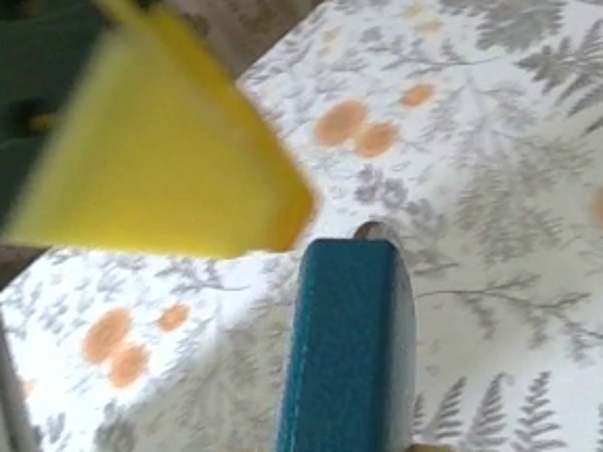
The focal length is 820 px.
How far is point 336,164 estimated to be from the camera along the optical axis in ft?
1.67

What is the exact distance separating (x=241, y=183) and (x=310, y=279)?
4.8 cm

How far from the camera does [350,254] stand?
0.09 m

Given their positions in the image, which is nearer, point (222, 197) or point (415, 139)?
point (222, 197)

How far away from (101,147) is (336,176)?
38.6cm

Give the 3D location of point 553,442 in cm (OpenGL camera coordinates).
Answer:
(9.9, -8.5, -32.2)

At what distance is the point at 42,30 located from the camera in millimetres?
116

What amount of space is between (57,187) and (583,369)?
27.0 centimetres

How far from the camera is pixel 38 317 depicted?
585mm

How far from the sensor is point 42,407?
51.8 centimetres

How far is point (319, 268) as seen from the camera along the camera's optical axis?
3.36 inches

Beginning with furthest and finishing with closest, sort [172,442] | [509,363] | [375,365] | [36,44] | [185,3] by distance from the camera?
[185,3], [172,442], [509,363], [36,44], [375,365]

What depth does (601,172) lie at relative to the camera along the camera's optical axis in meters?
0.39

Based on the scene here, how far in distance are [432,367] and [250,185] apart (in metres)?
0.26

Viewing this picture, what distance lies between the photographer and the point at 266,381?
42.7 centimetres

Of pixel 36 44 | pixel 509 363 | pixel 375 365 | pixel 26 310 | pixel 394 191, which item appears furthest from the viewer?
pixel 26 310

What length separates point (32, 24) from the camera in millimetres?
117

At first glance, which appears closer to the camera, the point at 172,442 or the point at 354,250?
the point at 354,250

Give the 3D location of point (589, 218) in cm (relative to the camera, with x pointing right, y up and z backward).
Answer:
(13.4, 0.4, -37.9)

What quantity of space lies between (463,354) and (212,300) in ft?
0.57

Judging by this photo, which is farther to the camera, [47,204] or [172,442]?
[172,442]

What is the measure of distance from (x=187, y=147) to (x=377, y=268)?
49 mm

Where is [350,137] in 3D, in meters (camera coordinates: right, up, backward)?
(0.031, 0.057, -0.518)
